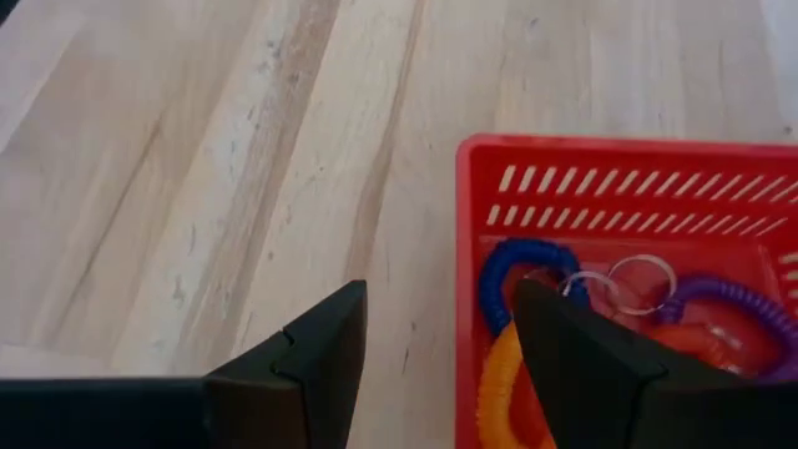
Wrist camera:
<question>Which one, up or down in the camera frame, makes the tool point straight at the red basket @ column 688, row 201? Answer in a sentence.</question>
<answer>To point straight at the red basket, the robot's hand shifts in its camera picture up.</answer>
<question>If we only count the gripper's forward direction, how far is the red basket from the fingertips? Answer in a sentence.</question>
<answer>The forward distance from the fingertips along the approach axis to the red basket is 4.8 cm.</answer>
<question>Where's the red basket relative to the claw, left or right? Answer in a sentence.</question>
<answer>The side of the gripper that the red basket is on is the right.</answer>
